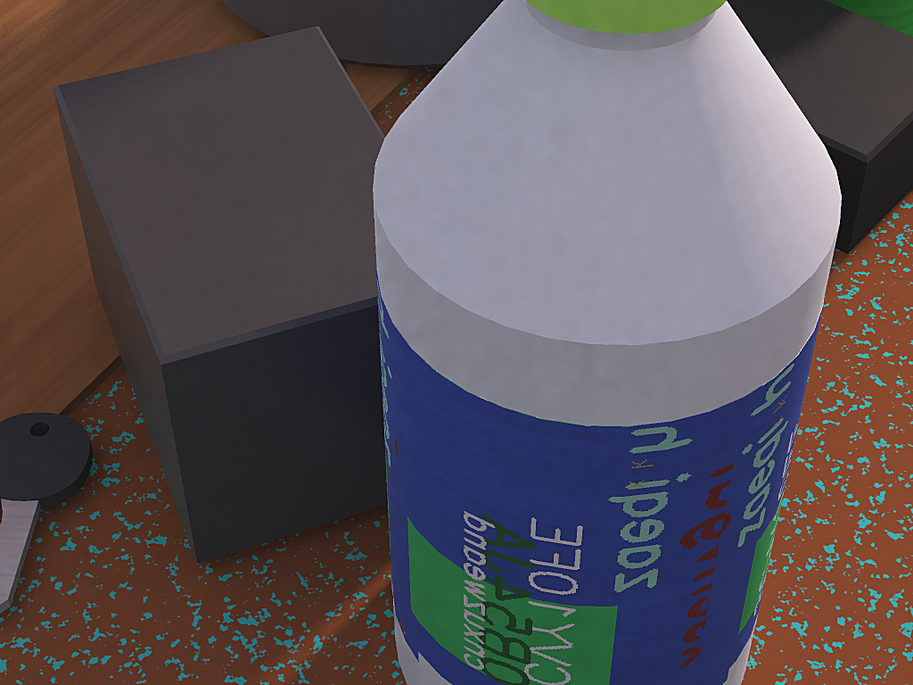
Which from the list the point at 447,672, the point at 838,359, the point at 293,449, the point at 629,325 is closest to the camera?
the point at 629,325

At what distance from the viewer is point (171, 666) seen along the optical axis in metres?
0.320

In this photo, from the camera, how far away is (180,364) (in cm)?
29.3

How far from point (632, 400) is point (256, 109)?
0.458 ft

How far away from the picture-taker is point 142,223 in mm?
316

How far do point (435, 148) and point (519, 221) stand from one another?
0.018 metres

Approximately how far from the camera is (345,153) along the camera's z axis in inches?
13.01

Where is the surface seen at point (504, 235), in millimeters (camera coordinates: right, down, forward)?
(6, -14, 223)

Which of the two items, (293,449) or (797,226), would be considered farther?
(293,449)

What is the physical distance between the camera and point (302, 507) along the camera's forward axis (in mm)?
332

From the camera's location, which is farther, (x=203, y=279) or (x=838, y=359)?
(x=838, y=359)

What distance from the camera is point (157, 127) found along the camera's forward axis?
1.104 ft

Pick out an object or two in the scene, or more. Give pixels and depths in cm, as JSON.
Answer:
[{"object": "key", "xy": [35, 482], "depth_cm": 34.3}]

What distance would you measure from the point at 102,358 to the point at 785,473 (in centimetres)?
16.7

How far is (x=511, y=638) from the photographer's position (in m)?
0.274

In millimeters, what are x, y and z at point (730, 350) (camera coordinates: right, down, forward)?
(37, 1, 228)

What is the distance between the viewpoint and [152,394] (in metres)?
0.324

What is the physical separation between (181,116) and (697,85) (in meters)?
0.150
